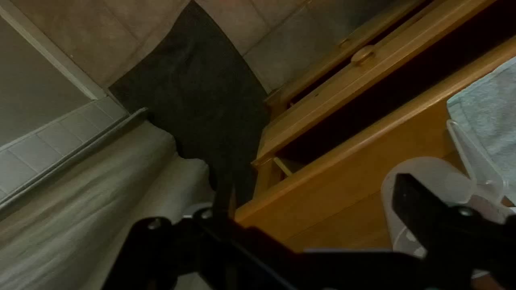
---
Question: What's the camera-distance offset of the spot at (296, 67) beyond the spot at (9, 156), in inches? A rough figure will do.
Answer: 13 in

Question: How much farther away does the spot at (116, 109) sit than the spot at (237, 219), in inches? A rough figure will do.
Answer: 33 in

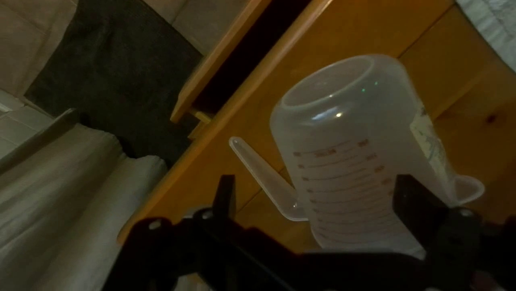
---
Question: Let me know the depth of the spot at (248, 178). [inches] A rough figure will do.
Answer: 13 in

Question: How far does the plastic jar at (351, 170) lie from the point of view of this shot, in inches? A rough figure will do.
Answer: 8 in

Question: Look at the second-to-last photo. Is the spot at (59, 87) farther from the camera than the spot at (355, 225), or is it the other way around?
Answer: the spot at (59, 87)

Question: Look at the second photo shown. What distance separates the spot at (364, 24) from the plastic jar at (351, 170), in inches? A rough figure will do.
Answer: 5 in

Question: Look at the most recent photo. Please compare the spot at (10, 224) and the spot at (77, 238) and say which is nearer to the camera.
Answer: the spot at (10, 224)

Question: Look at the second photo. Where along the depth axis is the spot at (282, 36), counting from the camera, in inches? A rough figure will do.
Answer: 11 in

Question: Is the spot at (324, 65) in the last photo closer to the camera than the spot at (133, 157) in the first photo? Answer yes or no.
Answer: yes

